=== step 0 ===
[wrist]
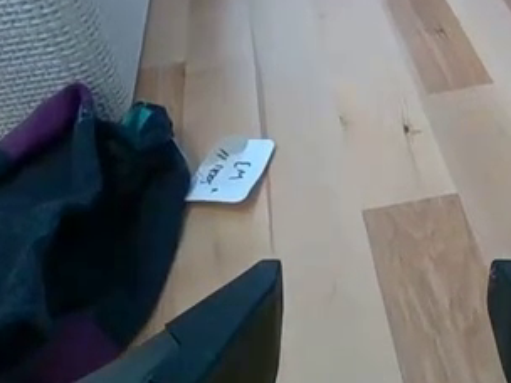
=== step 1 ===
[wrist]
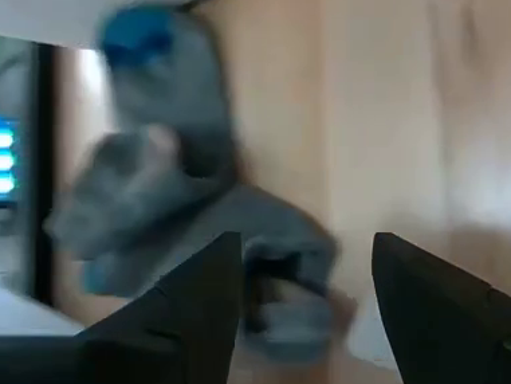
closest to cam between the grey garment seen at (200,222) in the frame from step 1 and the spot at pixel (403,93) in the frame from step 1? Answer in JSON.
{"value": "spot at pixel (403,93) in the frame from step 1"}
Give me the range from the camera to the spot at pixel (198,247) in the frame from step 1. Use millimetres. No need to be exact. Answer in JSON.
{"value_mm": 177}
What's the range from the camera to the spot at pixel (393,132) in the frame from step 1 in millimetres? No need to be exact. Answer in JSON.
{"value_mm": 146}
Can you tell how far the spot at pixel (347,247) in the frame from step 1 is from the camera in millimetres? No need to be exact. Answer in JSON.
{"value_mm": 157}
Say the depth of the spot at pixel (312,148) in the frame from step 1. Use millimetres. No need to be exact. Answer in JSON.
{"value_mm": 169}
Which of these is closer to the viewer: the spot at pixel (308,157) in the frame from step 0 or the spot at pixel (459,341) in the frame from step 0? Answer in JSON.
{"value": "spot at pixel (459,341) in the frame from step 0"}
